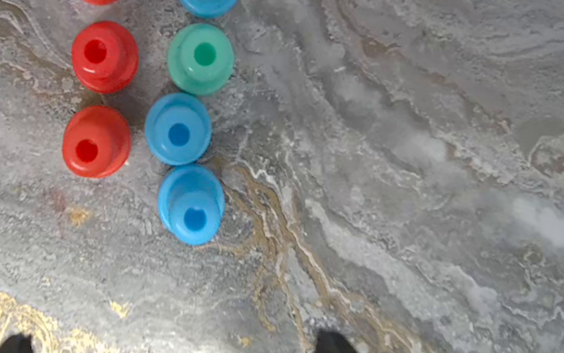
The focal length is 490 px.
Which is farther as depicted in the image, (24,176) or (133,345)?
(133,345)

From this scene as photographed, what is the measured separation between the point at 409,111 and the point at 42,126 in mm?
152

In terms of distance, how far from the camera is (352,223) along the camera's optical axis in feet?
0.714

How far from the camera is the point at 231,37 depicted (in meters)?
0.195

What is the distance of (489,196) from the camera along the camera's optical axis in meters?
0.229

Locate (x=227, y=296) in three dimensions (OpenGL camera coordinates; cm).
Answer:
(-2.5, -4.5, -21.0)

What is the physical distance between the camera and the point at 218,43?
16.1 cm

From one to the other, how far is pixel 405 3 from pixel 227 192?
4.09 inches

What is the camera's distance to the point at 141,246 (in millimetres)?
199

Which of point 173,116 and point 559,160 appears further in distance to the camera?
point 559,160

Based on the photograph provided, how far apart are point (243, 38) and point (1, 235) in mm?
124

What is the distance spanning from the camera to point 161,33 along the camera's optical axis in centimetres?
18.8

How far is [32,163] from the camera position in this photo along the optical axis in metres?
0.184

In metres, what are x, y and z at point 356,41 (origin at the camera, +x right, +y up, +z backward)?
(0.029, 0.053, -0.207)

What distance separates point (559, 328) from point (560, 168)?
2.44 inches

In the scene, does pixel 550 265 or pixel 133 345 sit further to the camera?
pixel 550 265

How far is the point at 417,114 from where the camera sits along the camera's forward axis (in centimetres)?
21.7

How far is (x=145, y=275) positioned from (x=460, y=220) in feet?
0.434

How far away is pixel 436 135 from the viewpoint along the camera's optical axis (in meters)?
0.220

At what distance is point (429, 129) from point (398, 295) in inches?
2.57

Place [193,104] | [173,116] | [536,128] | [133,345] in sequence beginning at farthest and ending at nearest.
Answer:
[536,128], [133,345], [193,104], [173,116]

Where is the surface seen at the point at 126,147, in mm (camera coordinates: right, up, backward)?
(-60, 10, -179)

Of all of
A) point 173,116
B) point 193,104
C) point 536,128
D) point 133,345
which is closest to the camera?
point 173,116
